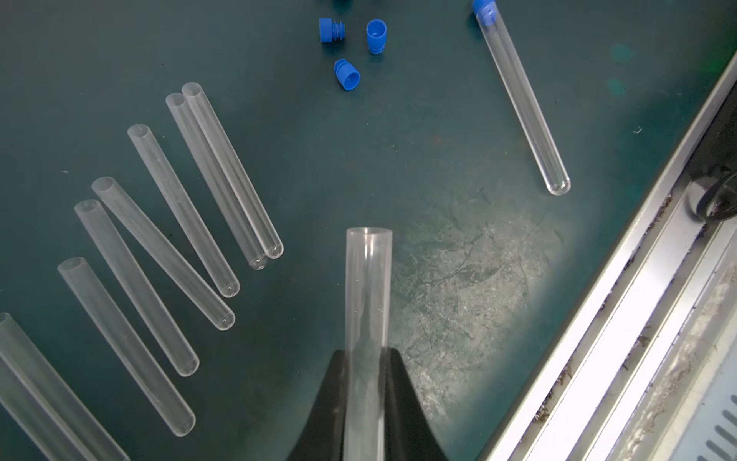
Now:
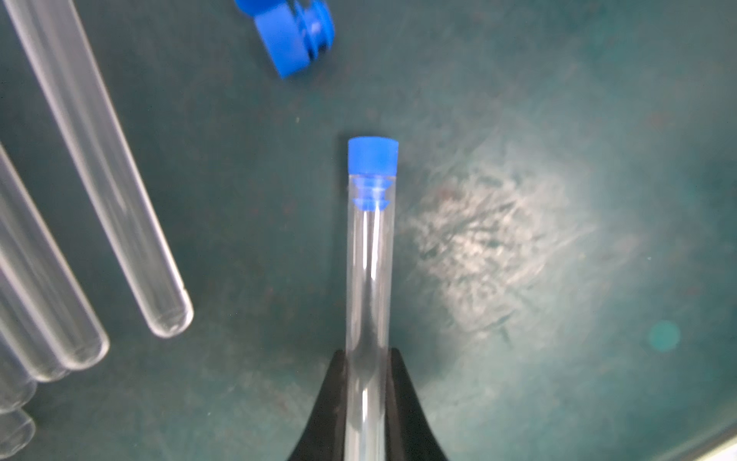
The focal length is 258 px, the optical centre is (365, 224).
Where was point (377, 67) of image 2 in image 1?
[398, 100]
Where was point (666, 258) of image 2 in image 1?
[543, 146]
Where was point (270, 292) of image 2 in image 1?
[367, 202]
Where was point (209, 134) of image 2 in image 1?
[333, 138]
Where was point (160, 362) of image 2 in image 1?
[312, 255]
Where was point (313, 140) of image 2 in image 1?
[377, 131]
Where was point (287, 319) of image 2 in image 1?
[377, 215]
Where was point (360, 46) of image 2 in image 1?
[390, 94]
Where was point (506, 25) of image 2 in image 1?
[444, 77]
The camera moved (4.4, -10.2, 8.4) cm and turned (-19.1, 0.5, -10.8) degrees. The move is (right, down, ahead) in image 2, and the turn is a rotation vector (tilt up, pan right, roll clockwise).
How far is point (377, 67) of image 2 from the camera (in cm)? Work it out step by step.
Same point in image 1: (398, 100)
Lens distortion: small, but non-square pixels can throw off triangulation
Depth ≈ 8.2 cm
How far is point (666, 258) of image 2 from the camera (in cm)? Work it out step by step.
Same point in image 1: (543, 146)
Lens distortion: small
Corrected for the turn = (543, 146) rotated by (19.1, -0.5, 10.8) degrees = (588, 82)
Disparity in y = 82 − 258 = -176 px
Pixels from centre = 82 − 224 = -142 px
Depth = (focal length × move down − pixels from centre × move ahead) ÷ disparity = (258 × (-10.2) − (-142) × 8.4) ÷ (-176) = (-2631.6 − (-1192.8)) ÷ (-176) = -1438.8 ÷ (-176) = 8.2 cm
